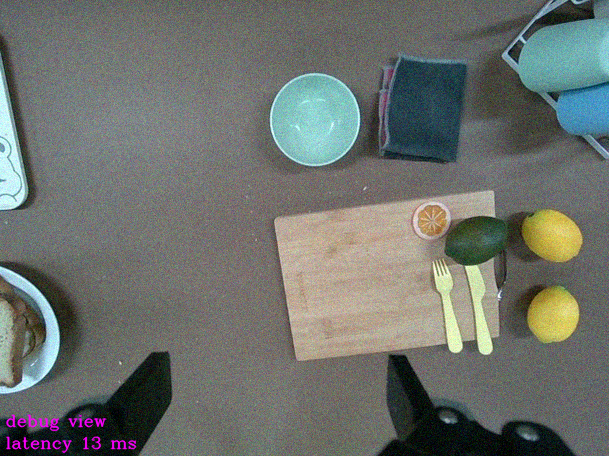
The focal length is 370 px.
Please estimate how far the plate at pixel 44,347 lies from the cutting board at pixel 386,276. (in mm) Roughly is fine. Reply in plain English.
The plate at pixel 44,347 and the cutting board at pixel 386,276 sit about 566 millimeters from each other.

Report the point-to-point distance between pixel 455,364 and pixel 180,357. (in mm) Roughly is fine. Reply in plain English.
From pixel 455,364 to pixel 180,357 it is 460 millimeters.

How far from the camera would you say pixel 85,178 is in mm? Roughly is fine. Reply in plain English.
The photo places pixel 85,178 at a depth of 565 millimeters.

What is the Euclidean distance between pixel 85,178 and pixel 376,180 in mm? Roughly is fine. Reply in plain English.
Pixel 376,180 lies at a distance from pixel 85,178 of about 449 millimeters.

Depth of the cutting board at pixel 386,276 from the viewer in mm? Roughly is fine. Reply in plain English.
The cutting board at pixel 386,276 has a depth from the camera of 566 millimeters.

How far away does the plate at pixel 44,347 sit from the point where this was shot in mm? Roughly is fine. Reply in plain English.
From where the picture was taken, the plate at pixel 44,347 is about 597 millimeters away.

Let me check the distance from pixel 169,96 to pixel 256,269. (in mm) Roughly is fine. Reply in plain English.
The direct distance between pixel 169,96 and pixel 256,269 works out to 290 millimeters.

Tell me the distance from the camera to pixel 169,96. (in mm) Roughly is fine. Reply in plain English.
The depth of pixel 169,96 is 539 millimeters.

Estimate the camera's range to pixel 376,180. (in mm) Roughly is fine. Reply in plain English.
The camera sees pixel 376,180 at a depth of 554 millimeters.

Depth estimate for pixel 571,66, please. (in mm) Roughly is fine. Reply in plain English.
The depth of pixel 571,66 is 415 millimeters.

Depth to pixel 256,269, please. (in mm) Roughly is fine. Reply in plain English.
The camera depth at pixel 256,269 is 586 millimeters.

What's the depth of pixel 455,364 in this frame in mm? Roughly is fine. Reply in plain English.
The depth of pixel 455,364 is 607 millimeters.

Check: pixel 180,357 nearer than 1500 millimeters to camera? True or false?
true

